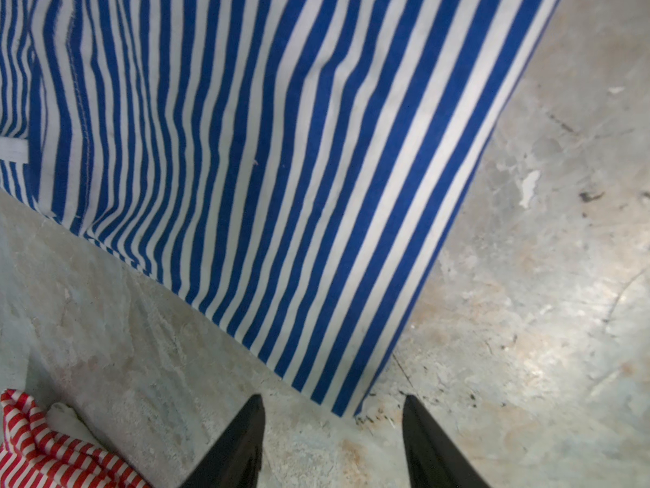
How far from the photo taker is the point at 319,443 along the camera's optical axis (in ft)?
0.494

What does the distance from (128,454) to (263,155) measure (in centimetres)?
26.7

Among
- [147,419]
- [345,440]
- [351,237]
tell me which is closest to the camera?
[351,237]

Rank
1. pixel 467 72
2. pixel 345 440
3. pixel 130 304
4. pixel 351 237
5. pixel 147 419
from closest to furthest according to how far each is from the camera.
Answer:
pixel 467 72 < pixel 351 237 < pixel 345 440 < pixel 130 304 < pixel 147 419

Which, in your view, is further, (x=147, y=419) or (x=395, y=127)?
(x=147, y=419)

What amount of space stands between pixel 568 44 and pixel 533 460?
14.2cm

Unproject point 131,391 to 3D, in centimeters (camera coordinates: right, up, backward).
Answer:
(-14.7, -10.5, -21.2)

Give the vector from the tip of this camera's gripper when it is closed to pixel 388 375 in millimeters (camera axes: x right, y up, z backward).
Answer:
(27, -5, -32)

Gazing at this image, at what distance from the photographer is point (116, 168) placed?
0.162 m

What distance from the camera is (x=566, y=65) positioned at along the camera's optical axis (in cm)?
8.1

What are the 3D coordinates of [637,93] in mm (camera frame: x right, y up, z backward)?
(91, 41, -76)

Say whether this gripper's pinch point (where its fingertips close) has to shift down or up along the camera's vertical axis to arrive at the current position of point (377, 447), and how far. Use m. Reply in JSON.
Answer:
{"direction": "down", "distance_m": 0.044}

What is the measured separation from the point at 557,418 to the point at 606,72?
11.2 cm

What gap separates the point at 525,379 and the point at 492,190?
7.0 centimetres

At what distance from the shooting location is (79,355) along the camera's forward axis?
23.0 centimetres

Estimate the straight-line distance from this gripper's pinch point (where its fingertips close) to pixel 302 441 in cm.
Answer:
8.3

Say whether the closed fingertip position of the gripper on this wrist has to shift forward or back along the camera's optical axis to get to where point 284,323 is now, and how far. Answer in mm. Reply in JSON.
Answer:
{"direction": "forward", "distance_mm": 49}

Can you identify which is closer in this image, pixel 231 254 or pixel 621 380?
pixel 621 380

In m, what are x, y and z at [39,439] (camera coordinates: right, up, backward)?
(-0.209, -0.134, -0.205)

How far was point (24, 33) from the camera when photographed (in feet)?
0.520

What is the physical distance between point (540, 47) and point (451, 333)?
96 mm

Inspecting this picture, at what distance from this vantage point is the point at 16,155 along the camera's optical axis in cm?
18.4

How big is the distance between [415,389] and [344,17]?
14.0 cm

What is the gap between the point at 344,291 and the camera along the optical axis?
0.411 feet

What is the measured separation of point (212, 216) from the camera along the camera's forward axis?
0.470 feet

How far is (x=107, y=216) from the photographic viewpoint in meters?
0.175

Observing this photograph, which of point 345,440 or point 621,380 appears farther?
point 345,440
